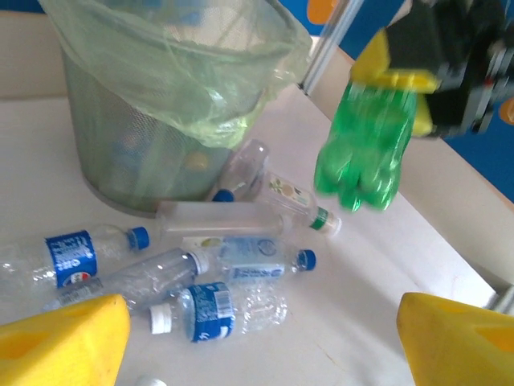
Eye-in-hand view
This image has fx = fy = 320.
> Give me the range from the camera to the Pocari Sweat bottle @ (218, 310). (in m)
0.352 m from the camera.
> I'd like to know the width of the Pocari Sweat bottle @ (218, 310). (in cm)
6.2 cm, roughly.
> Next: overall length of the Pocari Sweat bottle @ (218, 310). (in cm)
I'd say 15.9 cm.
